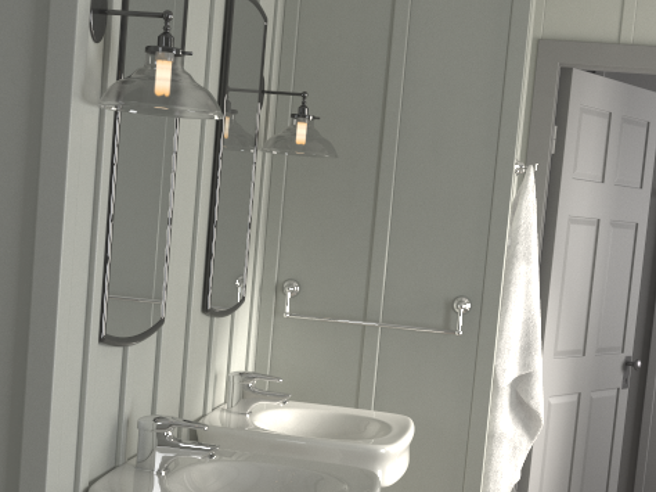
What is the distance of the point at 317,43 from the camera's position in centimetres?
389

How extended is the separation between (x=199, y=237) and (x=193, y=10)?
1.84ft

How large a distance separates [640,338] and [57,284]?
4.35 metres

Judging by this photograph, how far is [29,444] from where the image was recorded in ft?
7.19

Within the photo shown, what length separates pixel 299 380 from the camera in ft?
12.9

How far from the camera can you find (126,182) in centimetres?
247

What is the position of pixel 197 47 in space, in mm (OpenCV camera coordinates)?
(-313, -472, 2958)

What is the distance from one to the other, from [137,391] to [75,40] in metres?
0.88

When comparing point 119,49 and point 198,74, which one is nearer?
point 119,49

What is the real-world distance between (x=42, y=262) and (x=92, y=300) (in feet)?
0.62

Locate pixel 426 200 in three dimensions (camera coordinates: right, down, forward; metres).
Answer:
(0.31, -0.14, 3.84)

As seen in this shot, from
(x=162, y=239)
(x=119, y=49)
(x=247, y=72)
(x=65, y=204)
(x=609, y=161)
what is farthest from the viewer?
(x=609, y=161)

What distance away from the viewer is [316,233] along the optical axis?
3.90 m

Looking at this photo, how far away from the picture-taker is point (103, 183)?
7.71 feet

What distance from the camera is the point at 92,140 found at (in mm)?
2307

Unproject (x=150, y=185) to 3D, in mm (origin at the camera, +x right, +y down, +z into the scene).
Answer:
(-381, -129, 2623)

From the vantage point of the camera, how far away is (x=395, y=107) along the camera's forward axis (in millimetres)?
3844

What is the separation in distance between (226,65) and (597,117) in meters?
2.26

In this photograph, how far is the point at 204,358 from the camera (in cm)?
328

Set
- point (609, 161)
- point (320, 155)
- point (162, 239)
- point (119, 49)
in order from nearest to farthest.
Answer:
point (119, 49)
point (162, 239)
point (320, 155)
point (609, 161)

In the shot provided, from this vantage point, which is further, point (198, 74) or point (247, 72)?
point (247, 72)

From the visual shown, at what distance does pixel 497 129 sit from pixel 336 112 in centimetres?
50

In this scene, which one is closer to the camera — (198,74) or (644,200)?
(198,74)
